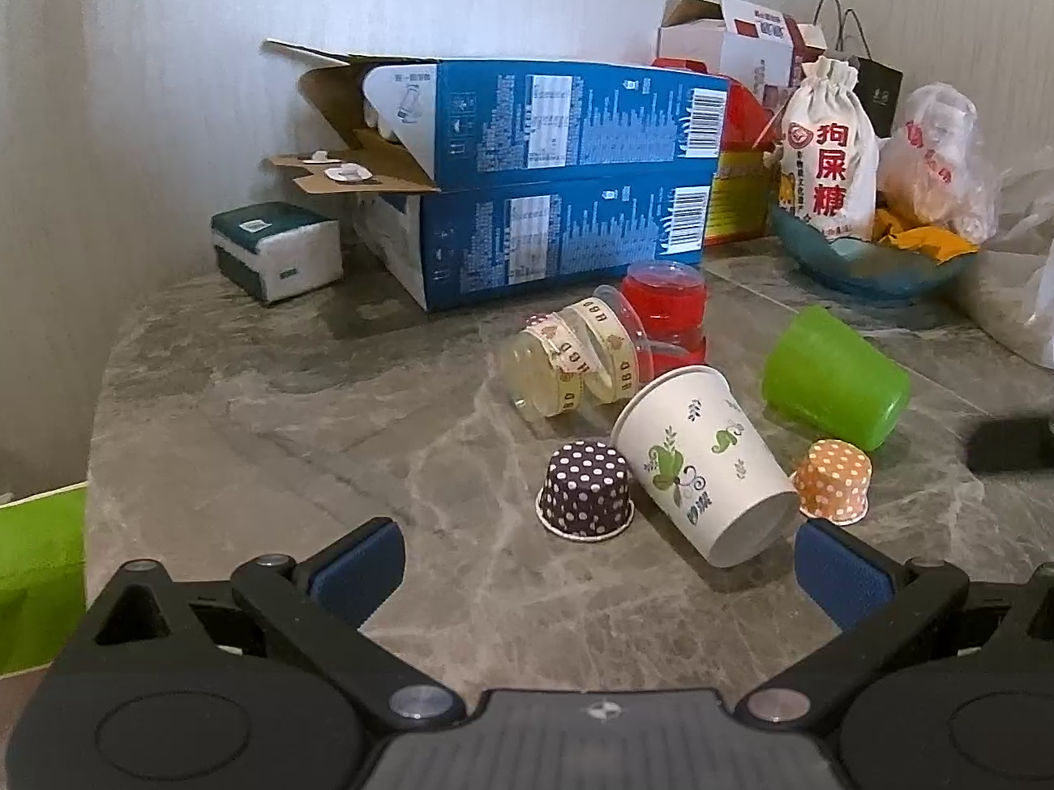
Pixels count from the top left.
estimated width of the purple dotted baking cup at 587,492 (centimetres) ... 4.5
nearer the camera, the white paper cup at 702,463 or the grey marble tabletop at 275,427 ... white paper cup
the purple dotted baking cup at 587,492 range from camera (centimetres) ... 28.1
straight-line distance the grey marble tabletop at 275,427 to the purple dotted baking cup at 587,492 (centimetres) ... 20.9
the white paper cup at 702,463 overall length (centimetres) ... 9.8
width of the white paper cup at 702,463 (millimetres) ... 58
